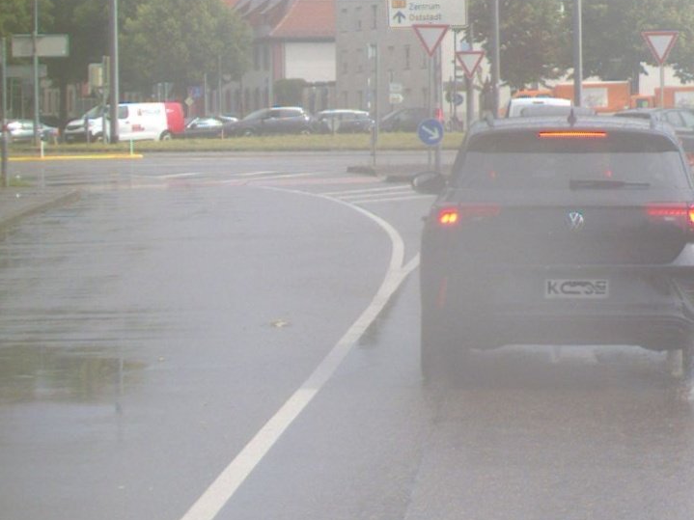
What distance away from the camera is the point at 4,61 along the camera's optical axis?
2844 inches

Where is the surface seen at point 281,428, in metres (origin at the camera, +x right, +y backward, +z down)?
(-0.36, -18.08, 0.91)

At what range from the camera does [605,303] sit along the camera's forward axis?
59.4 ft

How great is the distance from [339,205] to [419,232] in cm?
48

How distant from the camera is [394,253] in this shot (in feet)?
59.8

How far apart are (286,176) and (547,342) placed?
171 cm

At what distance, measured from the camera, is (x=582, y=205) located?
18.2 meters

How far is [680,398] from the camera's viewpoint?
18.2 metres

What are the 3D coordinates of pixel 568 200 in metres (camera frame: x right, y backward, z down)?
(1.22, -18.29, -0.33)

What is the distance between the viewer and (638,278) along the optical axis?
59.7 feet

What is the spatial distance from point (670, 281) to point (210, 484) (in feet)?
13.1

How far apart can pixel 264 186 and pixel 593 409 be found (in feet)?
7.16

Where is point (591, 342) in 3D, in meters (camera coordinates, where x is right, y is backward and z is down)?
(1.34, -18.13, 0.45)

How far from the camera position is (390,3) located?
245 ft

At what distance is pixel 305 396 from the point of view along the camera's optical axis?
60.4ft

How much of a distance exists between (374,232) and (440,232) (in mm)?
365

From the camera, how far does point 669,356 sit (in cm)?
1815
